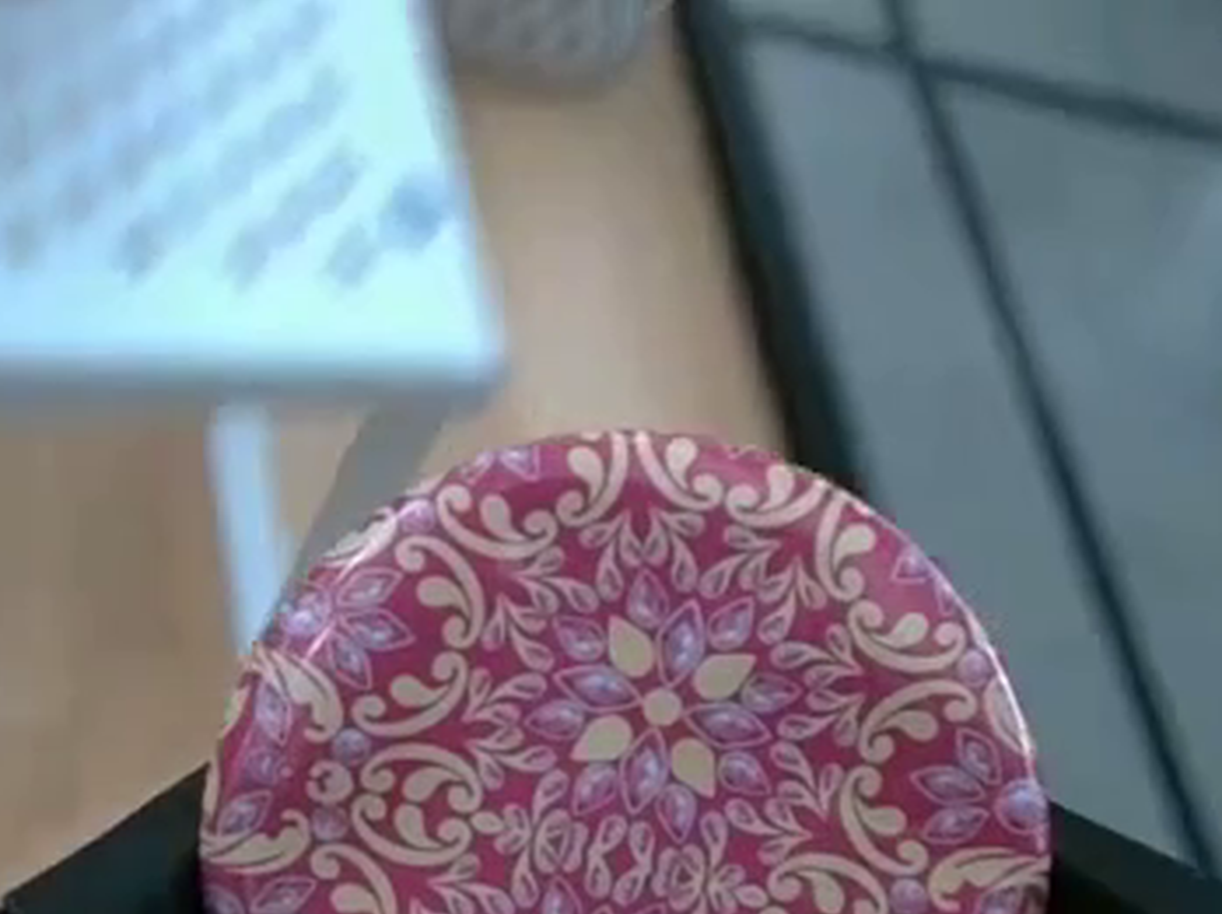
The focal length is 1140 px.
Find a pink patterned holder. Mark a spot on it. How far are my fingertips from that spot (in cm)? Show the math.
Where the fingertips would meet: pixel (607, 820), depth ≈ 10.9 cm
Pink patterned holder: pixel (625, 838), depth ≈ 8.2 cm
Forward = object depth - fingertip depth = 8.2 - 10.9 = -2.7 cm
Right of the fingertips ≈ -0.1 cm
Down from the fingertips ≈ -0.3 cm
Distance = √(forward² + right² + down²) = √((-2.7)² + (-0.1)² + (-0.3)²) = 2.7 cm
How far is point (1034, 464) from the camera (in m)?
1.874
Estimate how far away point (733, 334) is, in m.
0.425
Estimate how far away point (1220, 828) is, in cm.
174.2
